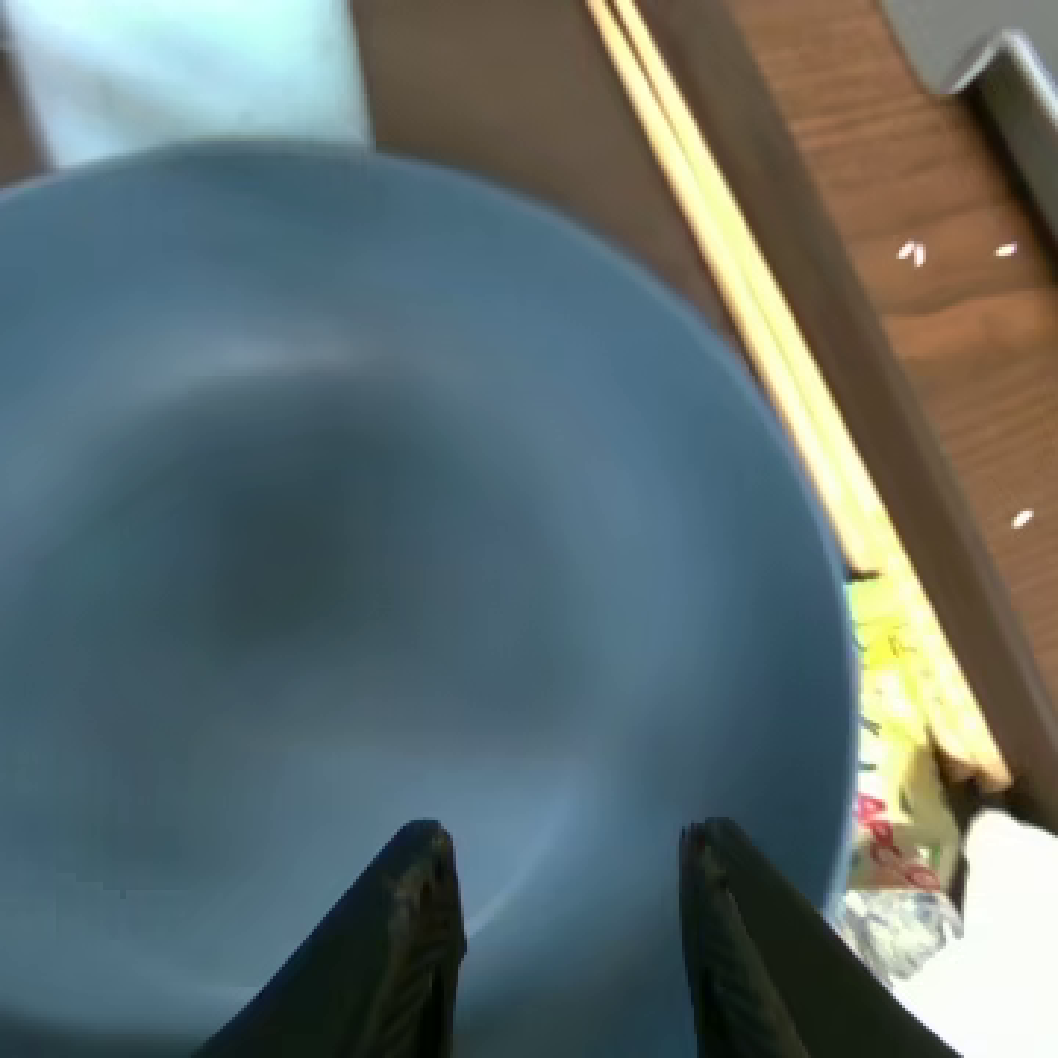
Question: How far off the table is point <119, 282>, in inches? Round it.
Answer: 1 in

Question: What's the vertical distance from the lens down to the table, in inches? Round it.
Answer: 8 in

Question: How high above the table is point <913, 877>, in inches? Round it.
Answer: 1 in

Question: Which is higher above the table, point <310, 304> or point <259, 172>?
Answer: point <259, 172>

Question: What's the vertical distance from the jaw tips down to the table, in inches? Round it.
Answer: 4 in

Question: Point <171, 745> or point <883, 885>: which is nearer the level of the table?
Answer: point <171, 745>

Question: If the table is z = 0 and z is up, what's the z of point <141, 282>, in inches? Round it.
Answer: 1 in

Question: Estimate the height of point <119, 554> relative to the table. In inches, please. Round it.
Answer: 0 in

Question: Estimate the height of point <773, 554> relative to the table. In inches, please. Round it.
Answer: 2 in

